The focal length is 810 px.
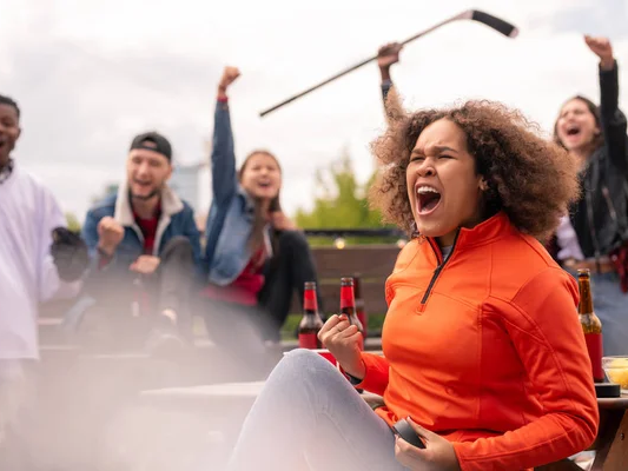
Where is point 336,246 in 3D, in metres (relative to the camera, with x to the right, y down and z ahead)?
(0.15, 0.07, 5.33)

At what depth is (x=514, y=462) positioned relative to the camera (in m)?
1.58

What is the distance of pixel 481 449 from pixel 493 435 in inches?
4.0

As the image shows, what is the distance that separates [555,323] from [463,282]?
0.23 metres

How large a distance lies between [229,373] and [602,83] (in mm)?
2311

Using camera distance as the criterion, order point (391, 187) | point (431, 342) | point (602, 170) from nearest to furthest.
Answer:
point (431, 342)
point (391, 187)
point (602, 170)

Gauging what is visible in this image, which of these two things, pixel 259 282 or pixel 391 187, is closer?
pixel 391 187

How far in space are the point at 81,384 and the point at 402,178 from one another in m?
2.66

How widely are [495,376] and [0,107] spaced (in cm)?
322

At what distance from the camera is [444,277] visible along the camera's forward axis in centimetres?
179

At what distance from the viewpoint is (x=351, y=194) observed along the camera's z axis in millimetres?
13287

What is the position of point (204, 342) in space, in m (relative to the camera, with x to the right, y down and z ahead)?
(-0.62, 0.60, 4.56)

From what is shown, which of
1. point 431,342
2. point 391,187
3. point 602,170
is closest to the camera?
point 431,342

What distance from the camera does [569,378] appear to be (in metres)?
1.56

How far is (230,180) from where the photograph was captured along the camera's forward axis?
165 inches

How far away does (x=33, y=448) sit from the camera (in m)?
4.07

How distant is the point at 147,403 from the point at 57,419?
6.32ft

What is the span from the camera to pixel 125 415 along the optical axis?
4238mm

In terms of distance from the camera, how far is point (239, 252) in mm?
4118

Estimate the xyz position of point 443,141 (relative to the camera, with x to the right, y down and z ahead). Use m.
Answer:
(0.30, -0.21, 1.85)

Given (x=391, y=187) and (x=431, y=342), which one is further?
(x=391, y=187)

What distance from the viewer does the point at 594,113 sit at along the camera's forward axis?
390 centimetres
